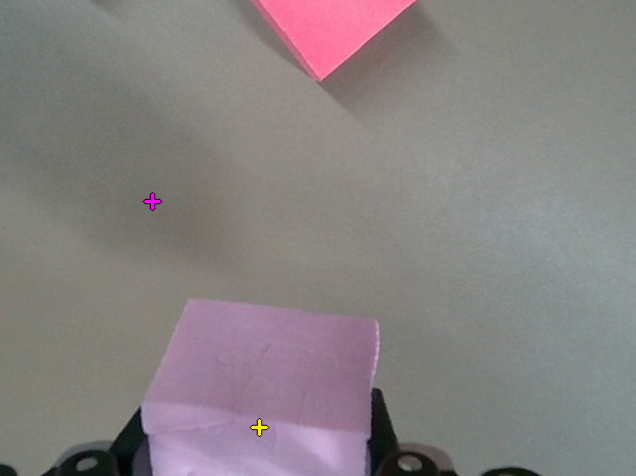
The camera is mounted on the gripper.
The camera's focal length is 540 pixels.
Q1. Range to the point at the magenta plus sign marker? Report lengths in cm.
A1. 30.3

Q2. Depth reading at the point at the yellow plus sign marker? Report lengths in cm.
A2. 12.7

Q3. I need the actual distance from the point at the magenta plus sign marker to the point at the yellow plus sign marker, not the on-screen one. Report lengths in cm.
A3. 20.4

